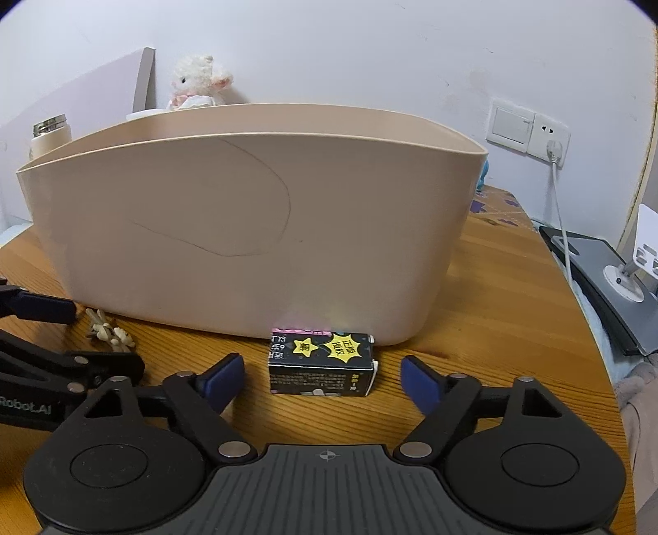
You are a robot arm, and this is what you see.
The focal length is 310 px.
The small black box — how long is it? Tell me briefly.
2.0 inches.
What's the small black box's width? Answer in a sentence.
That'd be about 1.3 inches.
